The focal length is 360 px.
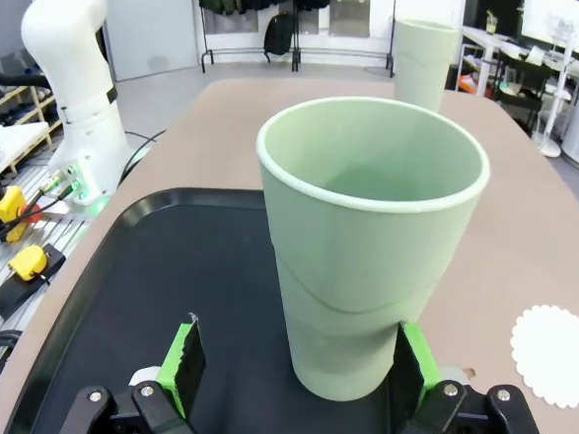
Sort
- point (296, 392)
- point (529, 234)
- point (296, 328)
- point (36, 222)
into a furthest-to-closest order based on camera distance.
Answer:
1. point (36, 222)
2. point (529, 234)
3. point (296, 392)
4. point (296, 328)

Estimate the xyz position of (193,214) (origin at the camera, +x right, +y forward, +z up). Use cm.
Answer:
(-9.5, 34.7, 0.3)

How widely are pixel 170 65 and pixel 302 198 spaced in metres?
4.255

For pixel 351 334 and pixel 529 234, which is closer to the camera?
pixel 351 334

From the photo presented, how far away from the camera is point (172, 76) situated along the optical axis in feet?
11.844

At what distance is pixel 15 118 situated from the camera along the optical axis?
219.4 cm

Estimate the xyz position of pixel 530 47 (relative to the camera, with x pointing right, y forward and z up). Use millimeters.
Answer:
(1887, 2145, 1361)

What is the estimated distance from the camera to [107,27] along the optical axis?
3.315 meters

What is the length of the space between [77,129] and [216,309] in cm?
46.9

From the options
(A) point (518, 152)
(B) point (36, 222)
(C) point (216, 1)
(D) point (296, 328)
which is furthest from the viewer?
(C) point (216, 1)

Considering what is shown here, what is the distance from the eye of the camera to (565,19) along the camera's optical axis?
1.709 meters

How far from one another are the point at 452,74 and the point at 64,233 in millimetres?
3239

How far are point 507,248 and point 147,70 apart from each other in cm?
429.0

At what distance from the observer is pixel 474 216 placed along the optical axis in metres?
0.345

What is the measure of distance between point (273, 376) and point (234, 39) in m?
4.039

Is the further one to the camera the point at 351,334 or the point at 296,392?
the point at 296,392

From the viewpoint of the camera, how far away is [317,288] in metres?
0.127

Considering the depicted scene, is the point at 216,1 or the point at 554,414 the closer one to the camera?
the point at 554,414

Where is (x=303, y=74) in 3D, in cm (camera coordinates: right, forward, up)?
(13.6, 338.6, 142.3)

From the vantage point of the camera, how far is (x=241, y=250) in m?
0.309

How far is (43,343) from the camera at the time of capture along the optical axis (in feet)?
0.706

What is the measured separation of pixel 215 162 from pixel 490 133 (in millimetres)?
427

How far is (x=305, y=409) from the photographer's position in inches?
7.75
